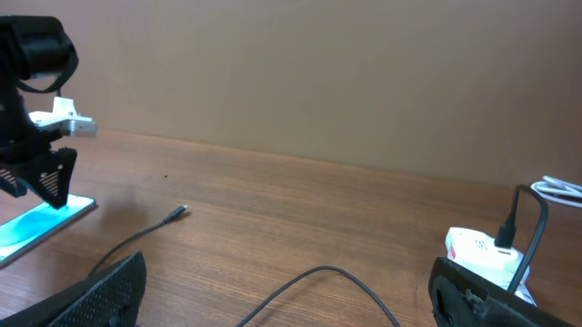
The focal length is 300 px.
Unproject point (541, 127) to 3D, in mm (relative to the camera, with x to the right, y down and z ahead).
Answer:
(438, -60, 505)

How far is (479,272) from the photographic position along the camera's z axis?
0.978ft

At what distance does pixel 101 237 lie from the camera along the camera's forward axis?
38.2cm

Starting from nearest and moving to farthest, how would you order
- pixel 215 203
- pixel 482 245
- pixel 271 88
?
pixel 482 245
pixel 215 203
pixel 271 88

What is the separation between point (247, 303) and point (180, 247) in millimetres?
125

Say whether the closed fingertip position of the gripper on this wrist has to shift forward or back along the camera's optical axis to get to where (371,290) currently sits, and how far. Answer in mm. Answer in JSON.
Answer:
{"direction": "forward", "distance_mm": 229}

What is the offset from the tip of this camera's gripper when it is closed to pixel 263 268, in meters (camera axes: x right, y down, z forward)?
(-0.029, 0.090, 0.251)

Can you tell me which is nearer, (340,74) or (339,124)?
(340,74)

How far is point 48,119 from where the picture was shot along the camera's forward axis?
1.230 feet

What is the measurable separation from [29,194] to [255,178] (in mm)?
360

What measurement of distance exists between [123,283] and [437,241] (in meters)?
0.42

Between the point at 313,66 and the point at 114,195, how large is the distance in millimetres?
417

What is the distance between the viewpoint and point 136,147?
66.0 cm

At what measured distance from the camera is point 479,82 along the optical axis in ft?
1.65

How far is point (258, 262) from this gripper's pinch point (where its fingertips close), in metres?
0.28

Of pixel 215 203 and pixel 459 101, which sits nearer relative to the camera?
pixel 215 203

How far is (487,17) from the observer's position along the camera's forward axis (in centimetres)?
46.3

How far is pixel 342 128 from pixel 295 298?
37.3 centimetres

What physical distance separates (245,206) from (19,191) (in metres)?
0.31

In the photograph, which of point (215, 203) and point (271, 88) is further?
point (271, 88)

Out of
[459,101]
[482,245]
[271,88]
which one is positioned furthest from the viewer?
[271,88]

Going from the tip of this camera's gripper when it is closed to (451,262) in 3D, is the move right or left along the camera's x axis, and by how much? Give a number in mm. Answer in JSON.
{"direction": "right", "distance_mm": 48}

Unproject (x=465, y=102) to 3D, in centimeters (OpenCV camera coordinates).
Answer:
(31.5, -10.7, 52.1)

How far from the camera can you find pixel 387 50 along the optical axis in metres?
0.52

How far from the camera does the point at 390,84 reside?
21.30 inches

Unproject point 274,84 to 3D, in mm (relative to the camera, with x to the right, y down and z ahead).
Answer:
(-29, -159, 599)

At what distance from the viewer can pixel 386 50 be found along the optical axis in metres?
0.52
